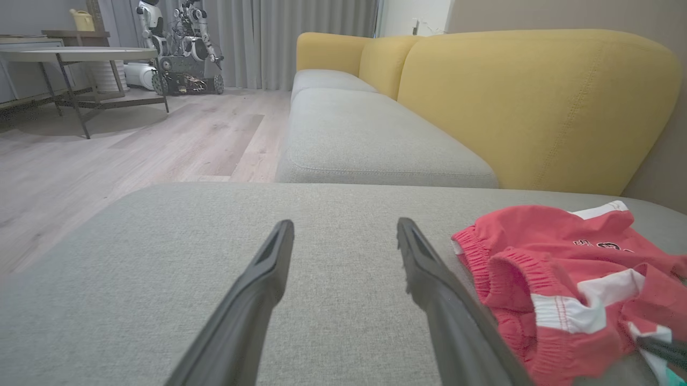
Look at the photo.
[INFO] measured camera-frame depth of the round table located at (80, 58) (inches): 52.5
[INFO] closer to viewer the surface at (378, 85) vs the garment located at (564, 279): garment located at (564, 279)
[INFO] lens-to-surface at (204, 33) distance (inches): 105.4
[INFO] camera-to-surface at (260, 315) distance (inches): 2.9
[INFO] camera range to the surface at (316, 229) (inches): 12.3
